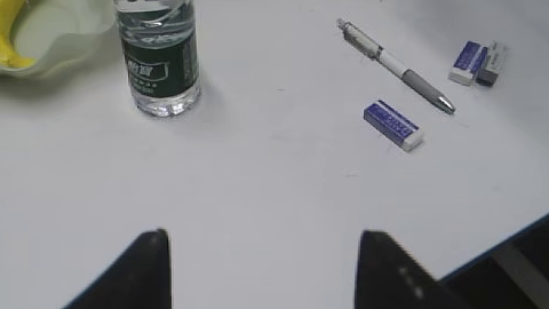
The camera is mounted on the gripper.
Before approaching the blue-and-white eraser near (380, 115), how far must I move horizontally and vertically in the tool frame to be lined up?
10.4cm to the right, 8.8cm down
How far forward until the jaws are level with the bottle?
29.9cm
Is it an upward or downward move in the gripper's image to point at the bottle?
up
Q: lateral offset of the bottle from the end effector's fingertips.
7.2cm to the left
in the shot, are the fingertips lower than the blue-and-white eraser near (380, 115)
yes
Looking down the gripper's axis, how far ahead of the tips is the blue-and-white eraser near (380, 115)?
33.9cm
